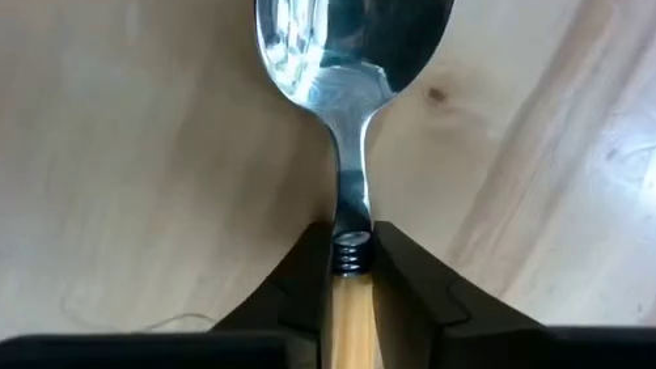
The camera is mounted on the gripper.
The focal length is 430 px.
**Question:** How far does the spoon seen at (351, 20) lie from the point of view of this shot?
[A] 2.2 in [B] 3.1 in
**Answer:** [B] 3.1 in

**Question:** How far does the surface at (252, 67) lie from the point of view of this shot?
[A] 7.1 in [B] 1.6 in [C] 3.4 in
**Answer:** [C] 3.4 in

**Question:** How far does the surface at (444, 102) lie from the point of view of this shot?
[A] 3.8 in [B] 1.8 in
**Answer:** [A] 3.8 in

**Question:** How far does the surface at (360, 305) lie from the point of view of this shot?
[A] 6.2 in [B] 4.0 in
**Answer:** [B] 4.0 in

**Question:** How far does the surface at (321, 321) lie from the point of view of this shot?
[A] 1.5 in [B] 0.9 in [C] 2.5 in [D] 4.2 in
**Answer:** [C] 2.5 in

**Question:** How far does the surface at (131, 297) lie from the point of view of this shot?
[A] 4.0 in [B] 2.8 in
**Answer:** [A] 4.0 in

